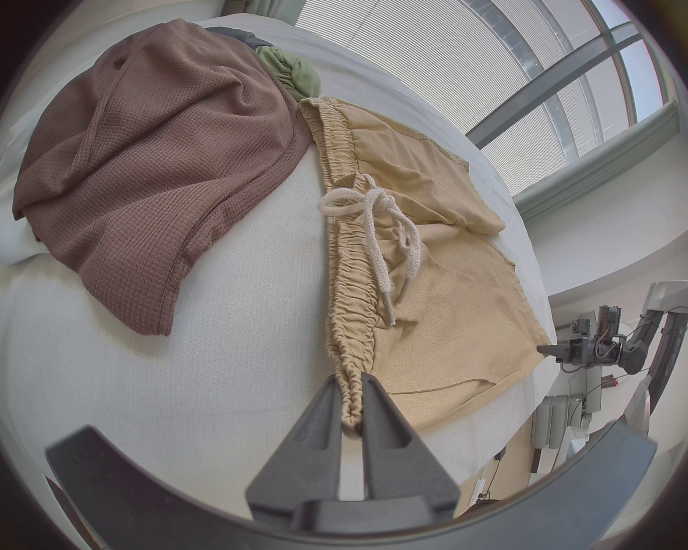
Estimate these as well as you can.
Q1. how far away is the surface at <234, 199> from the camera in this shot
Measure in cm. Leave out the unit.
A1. 11.0

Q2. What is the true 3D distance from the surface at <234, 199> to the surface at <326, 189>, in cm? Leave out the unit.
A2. 8.5

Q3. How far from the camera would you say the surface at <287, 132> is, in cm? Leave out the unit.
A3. 15.4

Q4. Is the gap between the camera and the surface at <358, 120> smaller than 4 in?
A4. Nope.

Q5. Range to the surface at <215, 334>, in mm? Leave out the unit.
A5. 94

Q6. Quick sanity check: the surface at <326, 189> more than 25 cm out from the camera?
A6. Nope.

